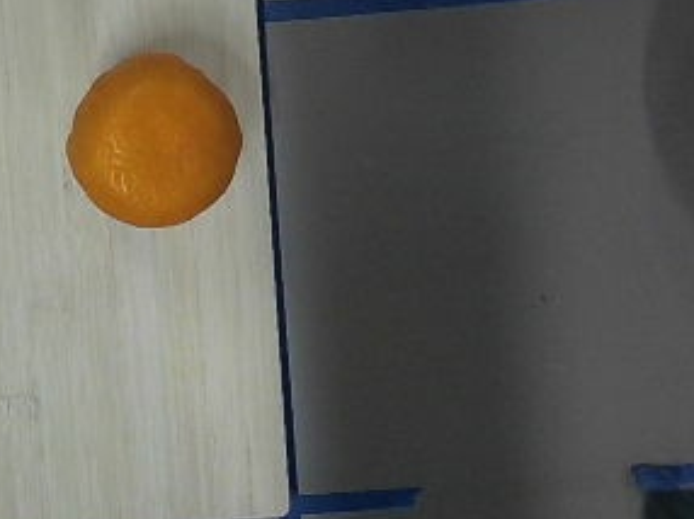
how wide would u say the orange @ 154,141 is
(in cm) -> 7.1 cm
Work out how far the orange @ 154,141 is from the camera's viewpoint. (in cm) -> 44.5 cm
